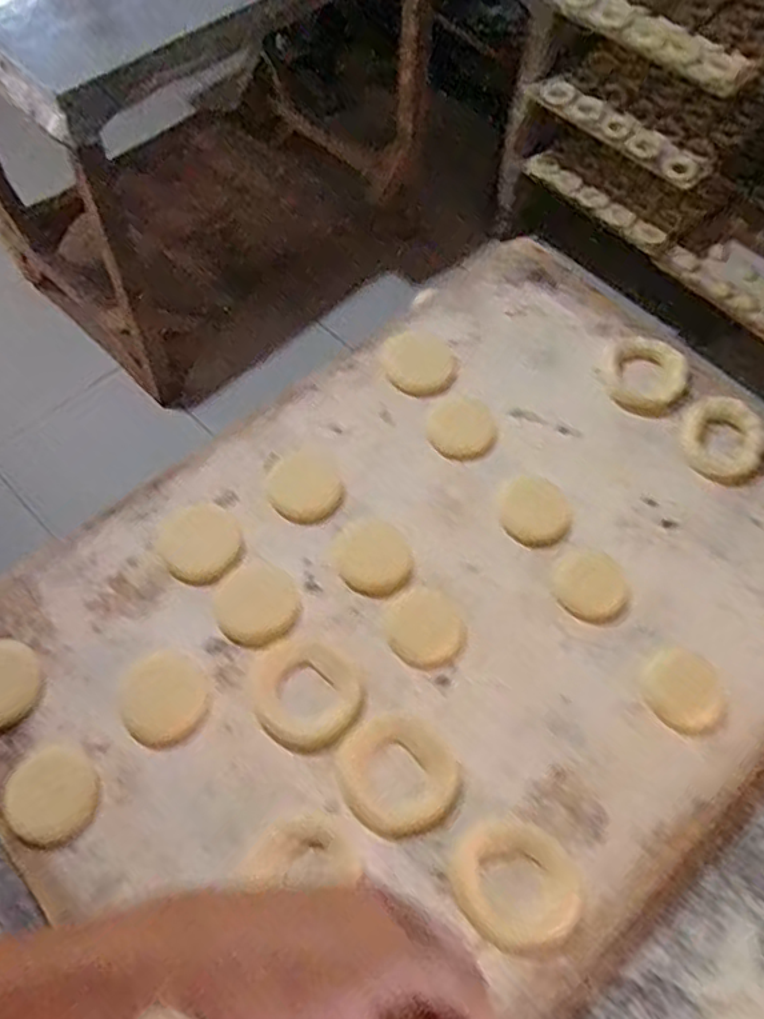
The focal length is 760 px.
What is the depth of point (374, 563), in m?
0.54
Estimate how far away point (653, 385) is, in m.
0.60
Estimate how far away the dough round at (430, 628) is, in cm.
51.2
